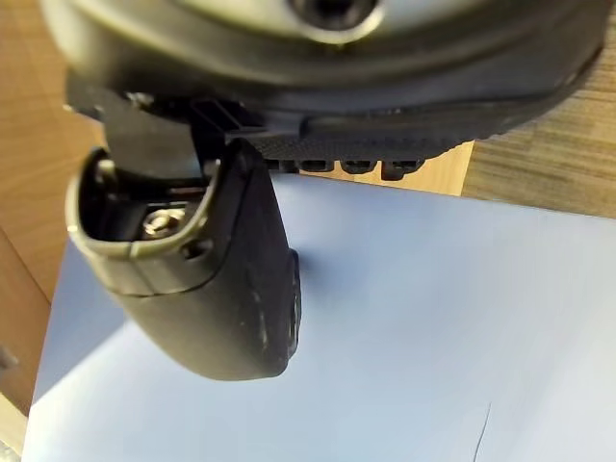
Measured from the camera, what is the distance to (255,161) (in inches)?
2.54

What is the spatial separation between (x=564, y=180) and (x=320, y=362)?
2.503 feet

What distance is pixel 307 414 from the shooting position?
141mm

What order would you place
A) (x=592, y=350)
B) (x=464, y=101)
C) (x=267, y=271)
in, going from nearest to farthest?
(x=464, y=101) → (x=267, y=271) → (x=592, y=350)

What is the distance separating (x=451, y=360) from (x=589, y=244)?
0.094 meters

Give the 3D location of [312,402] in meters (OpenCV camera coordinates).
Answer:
(0.000, 0.081, 0.141)

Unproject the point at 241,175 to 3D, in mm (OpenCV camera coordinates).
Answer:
(-15, -13, 60)

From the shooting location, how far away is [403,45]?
45 millimetres

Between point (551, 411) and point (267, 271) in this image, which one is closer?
point (267, 271)

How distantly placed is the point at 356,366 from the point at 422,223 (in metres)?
0.080

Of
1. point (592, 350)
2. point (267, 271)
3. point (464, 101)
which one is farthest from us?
point (592, 350)

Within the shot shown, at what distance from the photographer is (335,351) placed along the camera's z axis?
0.479 ft

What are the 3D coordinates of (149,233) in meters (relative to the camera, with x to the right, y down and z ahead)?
(-0.030, -0.001, 0.054)

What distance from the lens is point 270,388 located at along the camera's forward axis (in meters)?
0.143

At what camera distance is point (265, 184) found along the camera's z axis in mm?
69

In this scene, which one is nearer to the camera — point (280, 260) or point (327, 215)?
point (280, 260)

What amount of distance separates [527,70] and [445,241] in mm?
108

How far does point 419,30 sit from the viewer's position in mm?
43

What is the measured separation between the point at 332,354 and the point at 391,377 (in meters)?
0.031

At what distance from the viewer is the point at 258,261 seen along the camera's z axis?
2.78 inches

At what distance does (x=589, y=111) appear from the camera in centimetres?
55.3

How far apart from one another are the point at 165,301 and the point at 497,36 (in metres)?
0.076
